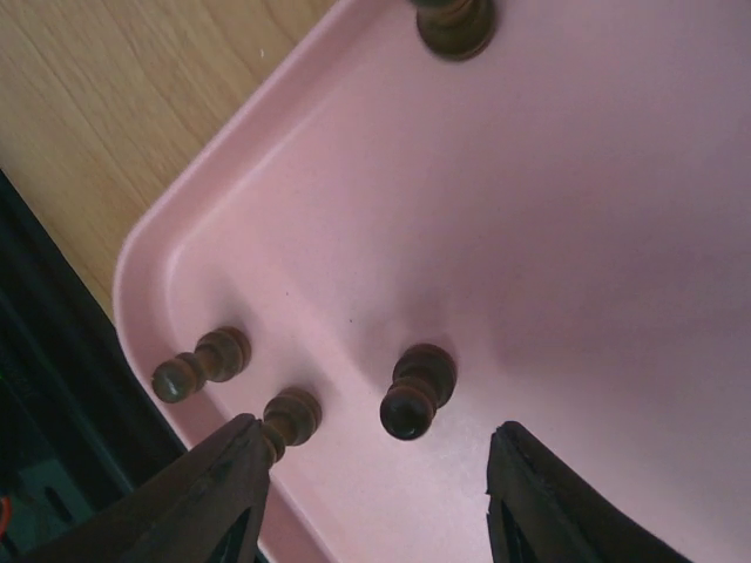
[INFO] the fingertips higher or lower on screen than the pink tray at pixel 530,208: lower
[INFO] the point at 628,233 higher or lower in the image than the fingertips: higher
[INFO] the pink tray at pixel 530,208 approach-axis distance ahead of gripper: 3.0 centimetres
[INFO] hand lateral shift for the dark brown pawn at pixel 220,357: left 4.4 centimetres
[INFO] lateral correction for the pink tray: right
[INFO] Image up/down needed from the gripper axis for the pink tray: up
